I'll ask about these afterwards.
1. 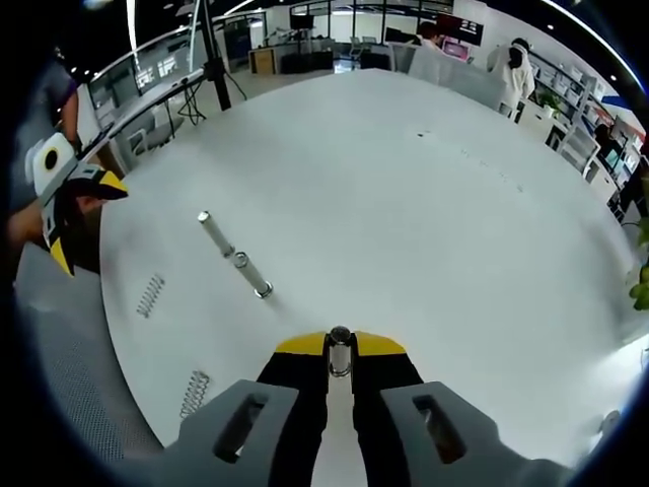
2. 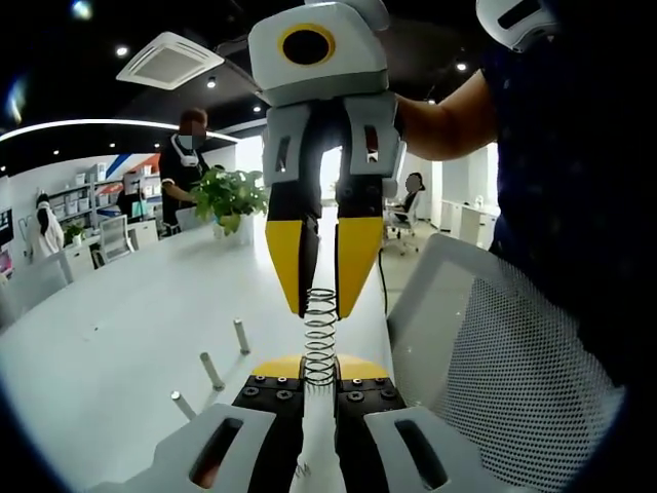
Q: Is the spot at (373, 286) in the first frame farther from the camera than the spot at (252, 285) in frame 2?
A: No.
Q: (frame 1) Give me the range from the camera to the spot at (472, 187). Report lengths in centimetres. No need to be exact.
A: Roughly 27 centimetres.
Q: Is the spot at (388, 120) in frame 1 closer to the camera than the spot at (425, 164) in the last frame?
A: Yes.
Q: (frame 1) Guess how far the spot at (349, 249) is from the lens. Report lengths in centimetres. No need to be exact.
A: Roughly 21 centimetres.
